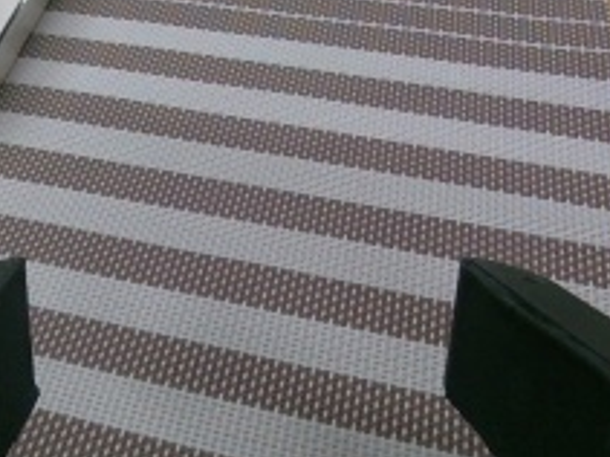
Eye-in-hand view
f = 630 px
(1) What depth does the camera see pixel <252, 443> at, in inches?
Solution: 4.9 inches, roughly.
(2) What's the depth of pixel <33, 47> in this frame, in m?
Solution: I'd say 0.183 metres.
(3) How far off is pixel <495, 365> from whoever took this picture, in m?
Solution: Looks like 0.091 metres.
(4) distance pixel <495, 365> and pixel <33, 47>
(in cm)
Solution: 16.1 centimetres or so.
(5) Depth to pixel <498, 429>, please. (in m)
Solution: I'd say 0.090 metres.
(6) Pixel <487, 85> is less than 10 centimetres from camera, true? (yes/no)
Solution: no
